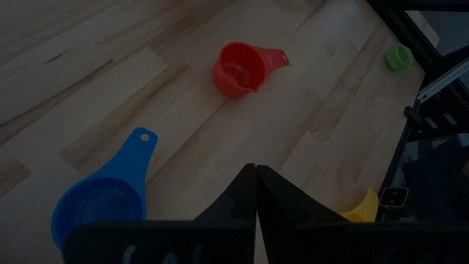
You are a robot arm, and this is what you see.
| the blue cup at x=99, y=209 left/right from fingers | 159 mm to the left. |
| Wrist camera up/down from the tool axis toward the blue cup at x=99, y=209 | Down. |
